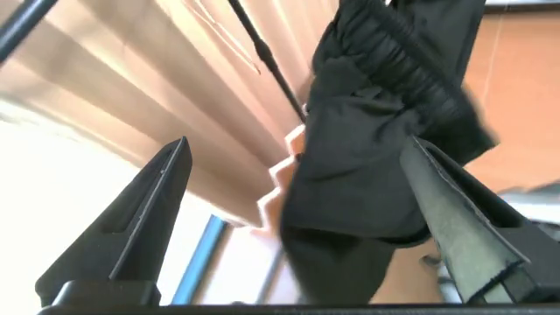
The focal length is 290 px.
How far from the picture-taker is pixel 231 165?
1.154m

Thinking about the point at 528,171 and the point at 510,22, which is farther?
the point at 510,22

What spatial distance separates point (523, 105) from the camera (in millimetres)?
1179

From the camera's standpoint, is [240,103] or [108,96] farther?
[240,103]

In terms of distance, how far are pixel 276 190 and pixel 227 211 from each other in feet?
1.330

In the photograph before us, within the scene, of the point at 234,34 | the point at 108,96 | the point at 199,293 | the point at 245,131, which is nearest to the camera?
the point at 108,96

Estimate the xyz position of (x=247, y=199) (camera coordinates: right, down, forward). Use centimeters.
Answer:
(-14.3, 19.1, 134.1)

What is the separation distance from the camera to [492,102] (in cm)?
123.3

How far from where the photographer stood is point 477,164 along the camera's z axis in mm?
1154

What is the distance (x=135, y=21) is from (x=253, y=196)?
891 millimetres

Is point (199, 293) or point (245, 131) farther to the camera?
point (199, 293)

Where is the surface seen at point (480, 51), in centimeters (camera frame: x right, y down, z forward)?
(96.9, -51.2, 134.7)

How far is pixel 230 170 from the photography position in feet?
3.805

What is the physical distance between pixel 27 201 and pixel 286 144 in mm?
1013

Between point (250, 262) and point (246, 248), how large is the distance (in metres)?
0.073

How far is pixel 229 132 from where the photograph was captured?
106.9 centimetres

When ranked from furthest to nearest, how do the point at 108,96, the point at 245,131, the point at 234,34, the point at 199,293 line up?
the point at 199,293 → the point at 245,131 → the point at 234,34 → the point at 108,96

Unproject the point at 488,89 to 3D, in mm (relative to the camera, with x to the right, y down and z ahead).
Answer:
(942, -307, 1262)

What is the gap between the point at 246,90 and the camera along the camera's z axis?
1.046 m

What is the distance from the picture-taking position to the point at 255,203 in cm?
143.1

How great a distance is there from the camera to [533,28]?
129.9 centimetres

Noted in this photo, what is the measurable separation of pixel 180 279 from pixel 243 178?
667mm

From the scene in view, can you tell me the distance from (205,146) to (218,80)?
23.0 cm
